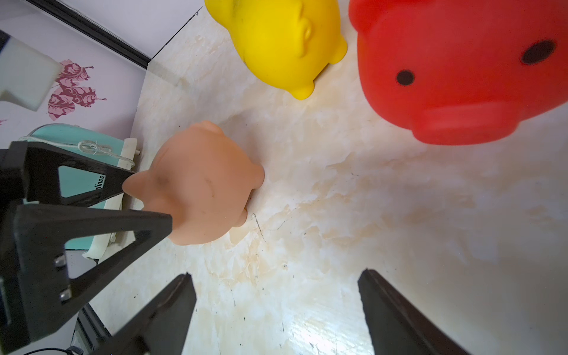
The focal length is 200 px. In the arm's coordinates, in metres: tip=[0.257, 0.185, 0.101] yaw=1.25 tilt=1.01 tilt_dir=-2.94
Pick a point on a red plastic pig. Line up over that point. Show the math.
Red plastic pig: pixel (461, 77)
Spot straight below the gripper: (349, 271)
Error right in the image ≈ 0.086 m
Error up in the image ≈ 0.077 m
Image right, in the arm's axes = (cos(yaw), sin(yaw)) = (cos(1.25), sin(1.25)) = (0.315, 0.949)
Image up, in the arm's axes = (-sin(yaw), cos(yaw)) = (-0.949, 0.315)
Move = error right * image right + error up * image up = 0.086 * (0.315, 0.949) + 0.077 * (-0.949, 0.315) = (-0.046, 0.106) m
New position = tip + move = (0.257, 0.185) + (-0.046, 0.106) = (0.211, 0.291) m
Length of the move = sqrt((-0.046)^2 + 0.106^2) = 0.116 m
Lined up to begin with (within 0.02 m)? 0.116 >= 0.02, so no
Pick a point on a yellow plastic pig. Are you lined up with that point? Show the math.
Yellow plastic pig: pixel (277, 40)
Spot straight below the gripper: (349, 271)
Error right in the image ≈ -0.007 m
Error up in the image ≈ 0.165 m
Image right, in the arm's axes = (cos(yaw), sin(yaw)) = (cos(1.25), sin(1.25)) = (0.315, 0.949)
Image up, in the arm's axes = (-sin(yaw), cos(yaw)) = (-0.949, 0.315)
Move = error right * image right + error up * image up = -0.007 * (0.315, 0.949) + 0.165 * (-0.949, 0.315) = (-0.159, 0.045) m
New position = tip + move = (0.257, 0.185) + (-0.159, 0.045) = (0.098, 0.230) m
Length of the move = sqrt((-0.159)^2 + 0.045^2) = 0.165 m
Lined up (within 0.02 m)? 0.165 >= 0.02, so no
